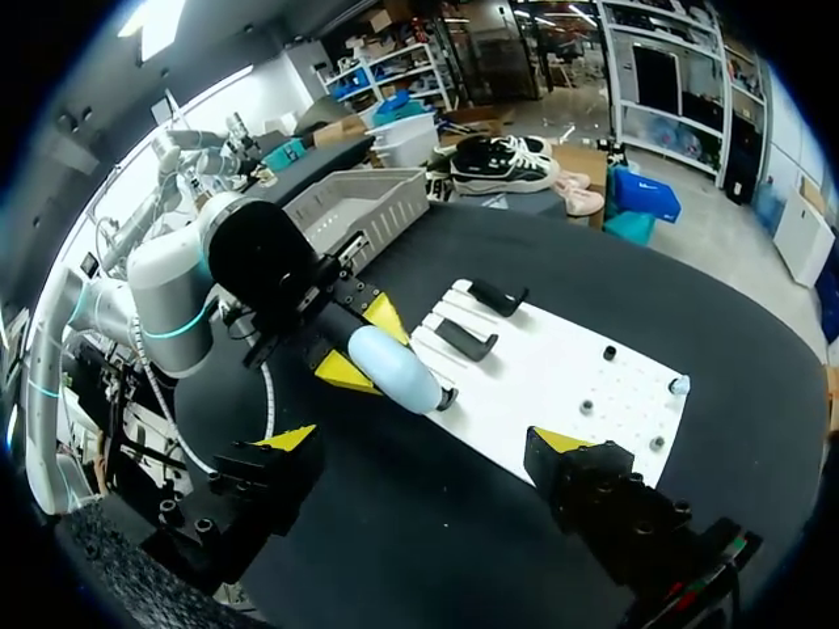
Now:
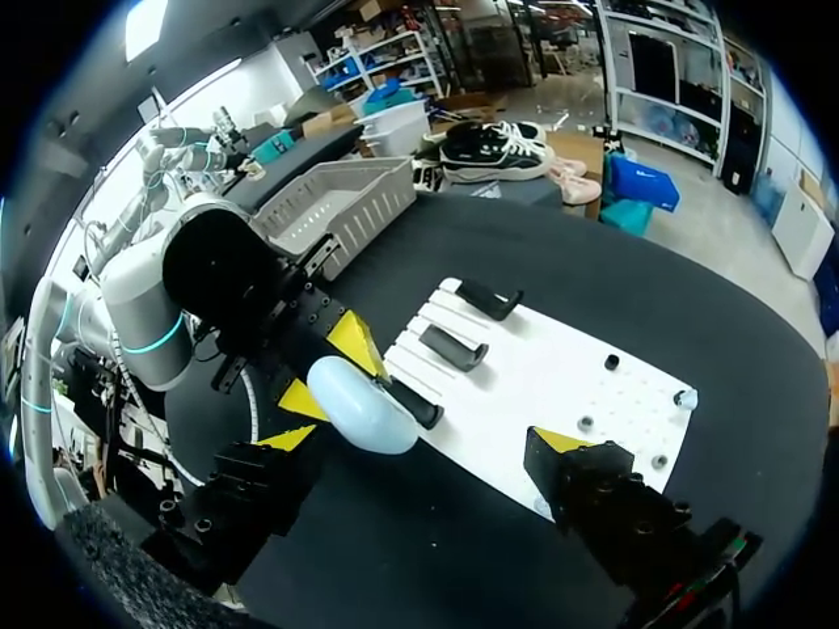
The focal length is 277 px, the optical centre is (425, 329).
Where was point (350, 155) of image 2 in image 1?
[361, 165]
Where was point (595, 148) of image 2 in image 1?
[599, 161]
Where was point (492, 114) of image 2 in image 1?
[499, 127]
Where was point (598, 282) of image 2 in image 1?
[597, 283]
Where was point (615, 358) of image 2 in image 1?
[612, 349]
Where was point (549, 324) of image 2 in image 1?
[552, 320]
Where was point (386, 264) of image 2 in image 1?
[401, 267]
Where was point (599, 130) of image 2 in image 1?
[603, 143]
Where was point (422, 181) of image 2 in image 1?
[432, 192]
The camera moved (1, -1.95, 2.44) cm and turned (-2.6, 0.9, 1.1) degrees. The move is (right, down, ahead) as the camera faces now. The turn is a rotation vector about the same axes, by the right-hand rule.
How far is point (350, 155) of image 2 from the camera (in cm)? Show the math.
In image 1: (361, 165)
Lens distortion: too large to triangulate
Estimated depth: about 118.4 cm
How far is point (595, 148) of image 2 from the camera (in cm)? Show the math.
In image 1: (599, 161)
Lens distortion: too large to triangulate
Estimated depth: about 80.1 cm
